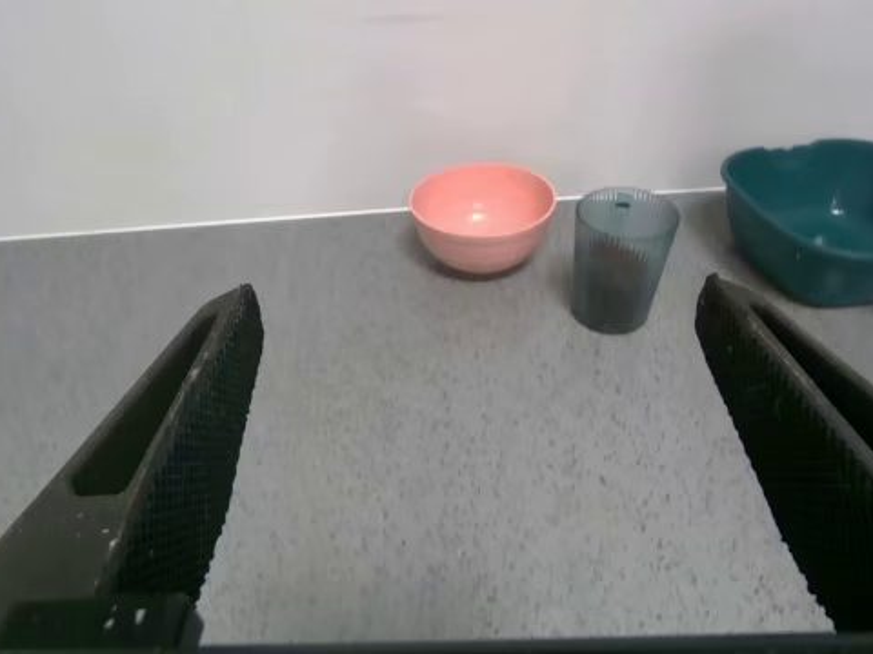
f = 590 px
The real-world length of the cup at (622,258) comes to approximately 0.134 meters.
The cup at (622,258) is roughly 0.074 meters across.
